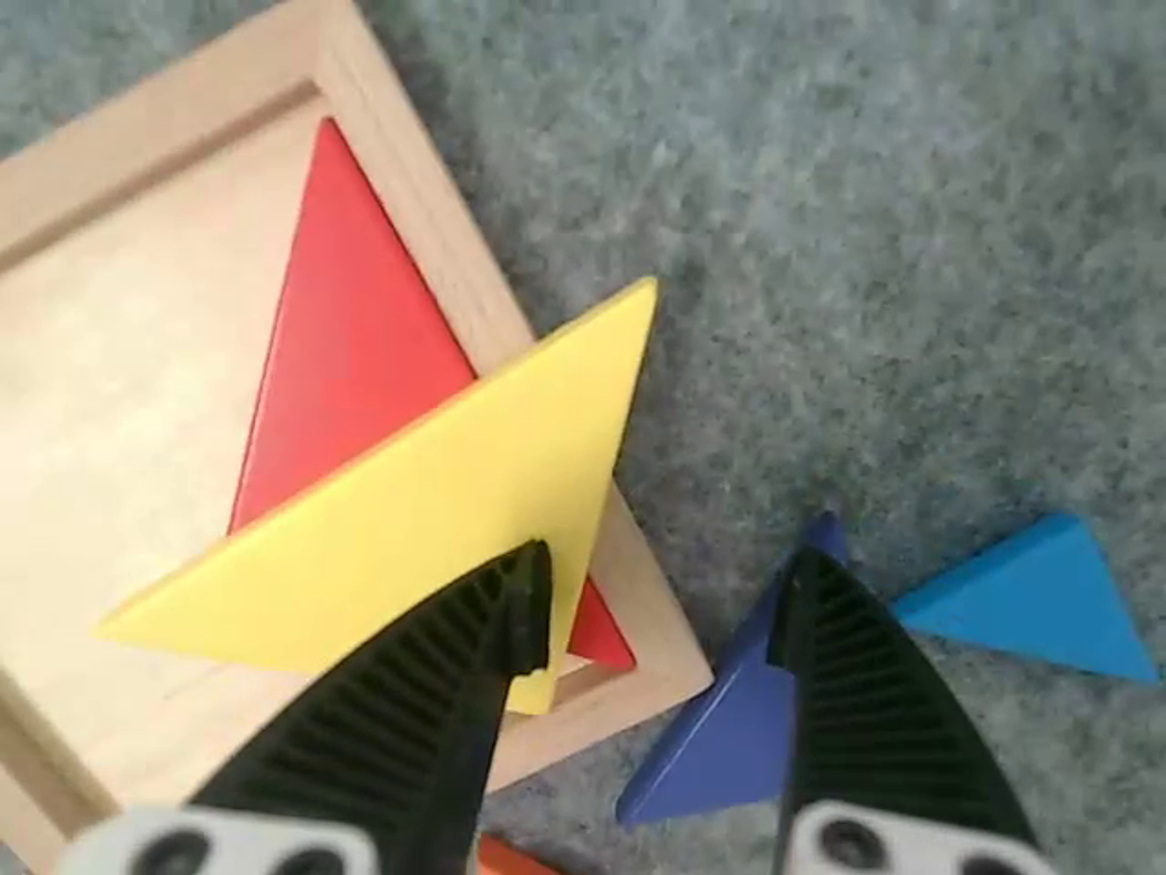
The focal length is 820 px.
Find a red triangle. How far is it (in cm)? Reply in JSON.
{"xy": [348, 349], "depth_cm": 12.1}
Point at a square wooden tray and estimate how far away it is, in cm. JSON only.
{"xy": [166, 124], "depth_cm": 11.3}
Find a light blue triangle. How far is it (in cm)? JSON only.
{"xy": [1021, 604], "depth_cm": 13.5}
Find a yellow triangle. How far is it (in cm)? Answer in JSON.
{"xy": [439, 494], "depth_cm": 12.3}
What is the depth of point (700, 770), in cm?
14.4
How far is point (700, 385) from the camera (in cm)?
13.2
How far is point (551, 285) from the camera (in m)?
0.13
